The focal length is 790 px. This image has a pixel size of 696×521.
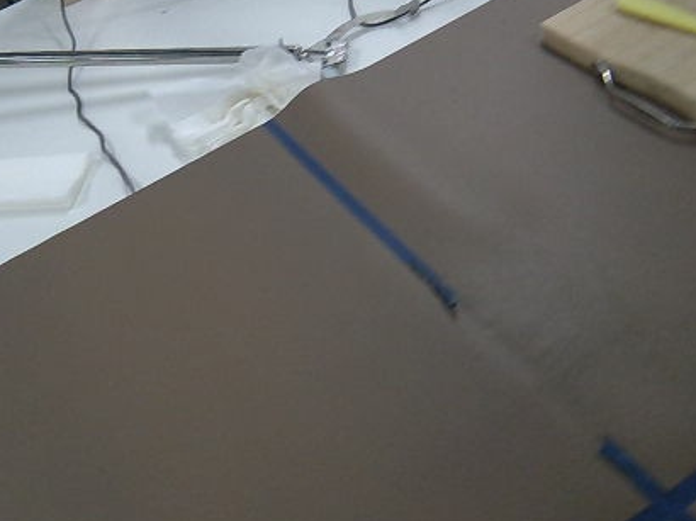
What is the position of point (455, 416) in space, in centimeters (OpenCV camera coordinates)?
(5.7, 8.3, 43.3)

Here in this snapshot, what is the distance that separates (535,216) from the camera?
0.515 meters

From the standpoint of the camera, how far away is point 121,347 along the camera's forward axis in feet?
1.669

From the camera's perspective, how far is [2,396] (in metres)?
0.501

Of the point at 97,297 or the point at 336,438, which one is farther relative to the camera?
the point at 97,297

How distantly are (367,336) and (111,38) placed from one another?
0.698 m

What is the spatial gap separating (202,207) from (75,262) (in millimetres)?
103

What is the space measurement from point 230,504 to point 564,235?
25.6 cm

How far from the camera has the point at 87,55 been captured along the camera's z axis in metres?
0.879

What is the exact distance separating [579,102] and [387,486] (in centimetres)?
31.6

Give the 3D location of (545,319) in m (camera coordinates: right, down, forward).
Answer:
(0.111, 0.033, 0.463)

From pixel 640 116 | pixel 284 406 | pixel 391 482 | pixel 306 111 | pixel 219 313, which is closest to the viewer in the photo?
pixel 391 482

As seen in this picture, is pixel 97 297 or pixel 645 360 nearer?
pixel 645 360

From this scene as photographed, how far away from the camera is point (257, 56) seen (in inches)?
33.03

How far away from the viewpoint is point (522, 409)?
42.9 centimetres

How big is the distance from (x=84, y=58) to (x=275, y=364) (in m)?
0.563

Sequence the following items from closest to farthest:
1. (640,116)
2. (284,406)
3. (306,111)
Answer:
(284,406), (640,116), (306,111)

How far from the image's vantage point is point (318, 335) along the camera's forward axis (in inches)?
19.12

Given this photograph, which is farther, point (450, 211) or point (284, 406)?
point (450, 211)

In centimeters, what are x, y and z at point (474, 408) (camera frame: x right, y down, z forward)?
(6.7, 7.9, 43.5)

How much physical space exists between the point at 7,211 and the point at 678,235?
631 mm

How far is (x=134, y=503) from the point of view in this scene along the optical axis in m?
0.434

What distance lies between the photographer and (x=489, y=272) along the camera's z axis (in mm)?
492
